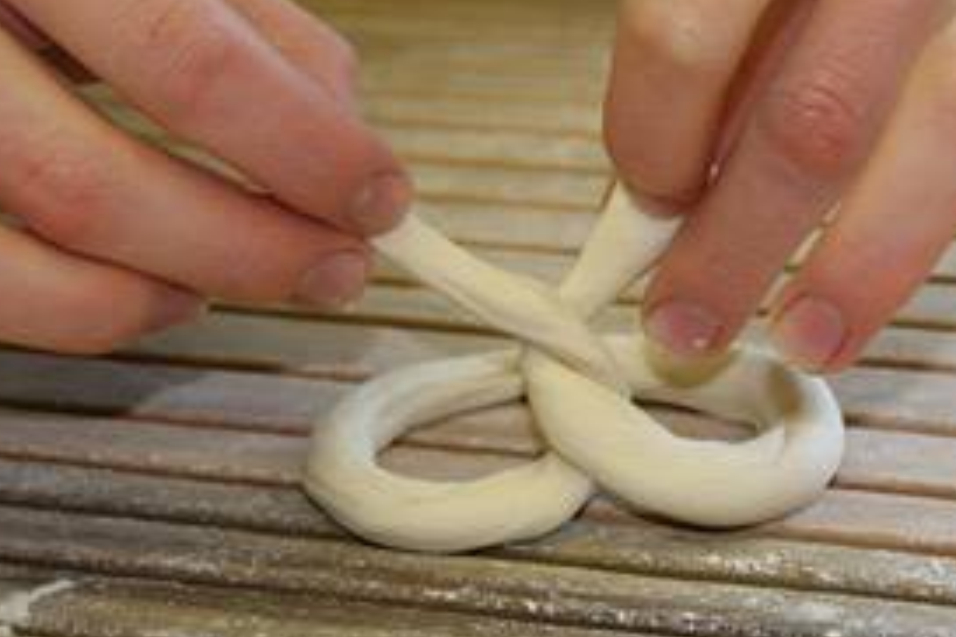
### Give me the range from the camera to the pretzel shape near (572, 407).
Its depth is about 49.8 cm.

